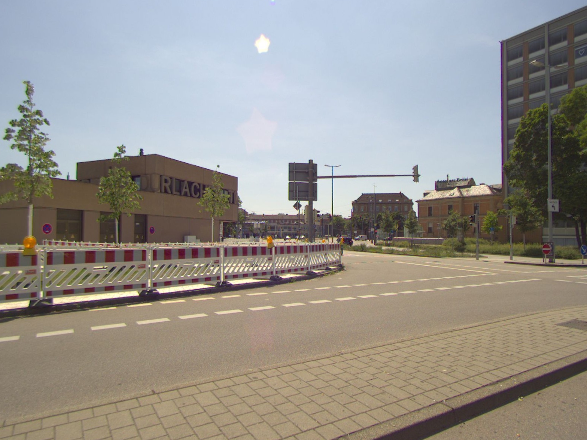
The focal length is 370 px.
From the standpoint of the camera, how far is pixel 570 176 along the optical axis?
3798 cm

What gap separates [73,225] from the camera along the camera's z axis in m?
22.3

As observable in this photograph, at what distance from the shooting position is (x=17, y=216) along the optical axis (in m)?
20.4

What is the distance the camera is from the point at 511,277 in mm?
12238

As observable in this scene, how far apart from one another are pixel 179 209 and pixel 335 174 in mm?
14608

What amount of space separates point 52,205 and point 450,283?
69.4 ft

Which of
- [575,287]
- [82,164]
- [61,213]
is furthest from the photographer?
[82,164]

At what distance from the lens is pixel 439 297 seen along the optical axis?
8.29m

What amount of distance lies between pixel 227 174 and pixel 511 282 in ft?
104

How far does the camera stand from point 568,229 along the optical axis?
5390 cm

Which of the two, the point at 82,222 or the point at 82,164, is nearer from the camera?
the point at 82,222

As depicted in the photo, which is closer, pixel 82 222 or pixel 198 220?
pixel 82 222

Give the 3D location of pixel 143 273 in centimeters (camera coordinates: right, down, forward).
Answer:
(-564, 193, 1355)

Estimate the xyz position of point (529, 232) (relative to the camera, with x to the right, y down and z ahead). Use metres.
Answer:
(35.62, 1.89, 57.74)

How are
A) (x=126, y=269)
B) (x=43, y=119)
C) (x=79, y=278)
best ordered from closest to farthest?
(x=43, y=119)
(x=79, y=278)
(x=126, y=269)

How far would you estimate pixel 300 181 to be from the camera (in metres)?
24.0

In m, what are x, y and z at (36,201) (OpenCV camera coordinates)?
(-14.38, -1.02, 19.90)

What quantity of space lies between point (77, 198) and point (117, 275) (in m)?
11.7

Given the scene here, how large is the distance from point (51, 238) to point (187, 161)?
1472 cm

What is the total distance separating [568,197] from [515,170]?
729 centimetres

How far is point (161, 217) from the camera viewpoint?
29173 millimetres

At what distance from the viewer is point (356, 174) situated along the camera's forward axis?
2496 cm

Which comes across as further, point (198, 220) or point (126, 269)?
point (198, 220)
